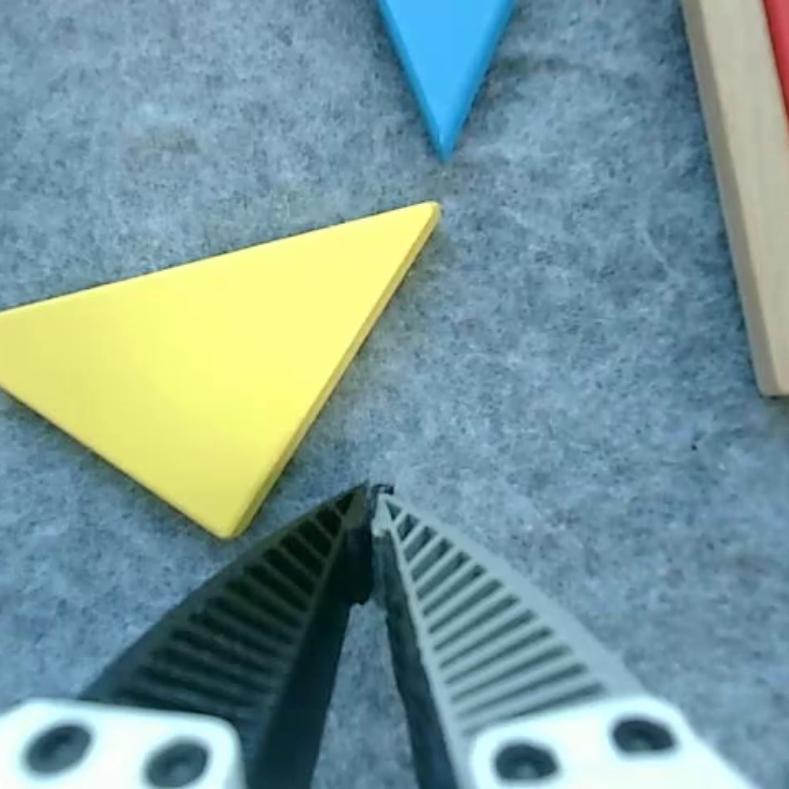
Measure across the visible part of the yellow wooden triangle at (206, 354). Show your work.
Actual span ≈ 4.5 cm
Endpoints: (184, 265), (249, 520)
Span in pixels = √((249 - 184)² + (520 - 265)²) = 263 px
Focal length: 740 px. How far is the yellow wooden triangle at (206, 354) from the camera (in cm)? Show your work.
Distance = focal length · actual span / span in pixels = 740 · 4.5 / 263 = 12.7 cm
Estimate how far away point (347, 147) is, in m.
0.133
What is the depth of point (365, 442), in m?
0.129
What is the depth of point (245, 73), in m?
0.136
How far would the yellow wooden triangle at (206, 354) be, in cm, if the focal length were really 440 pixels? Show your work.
Distance = focal length · actual span / span in pixels = 440 · 4.5 / 263 = 7.5 cm
